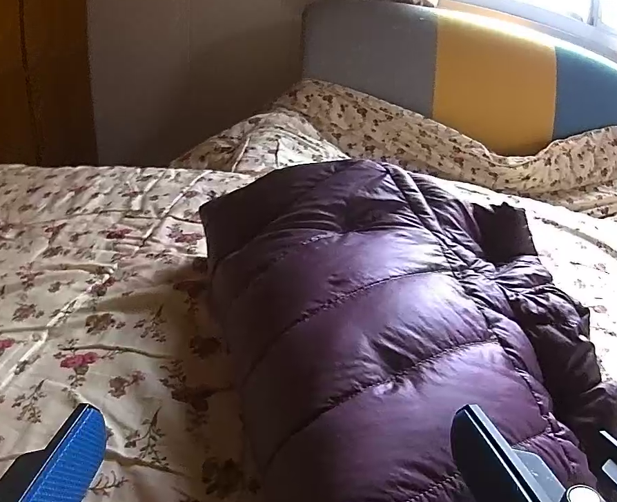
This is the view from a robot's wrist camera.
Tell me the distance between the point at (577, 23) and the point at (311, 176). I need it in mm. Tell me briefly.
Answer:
They're about 1552 mm apart.
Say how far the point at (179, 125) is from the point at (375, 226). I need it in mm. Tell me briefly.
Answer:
~1522 mm
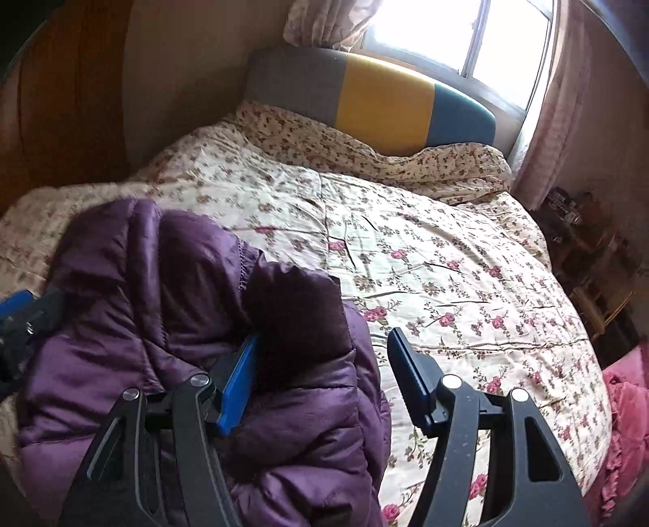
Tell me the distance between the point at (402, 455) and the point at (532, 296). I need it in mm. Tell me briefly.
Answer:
They're about 416 mm apart.
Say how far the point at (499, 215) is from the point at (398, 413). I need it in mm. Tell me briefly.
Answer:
~982 mm
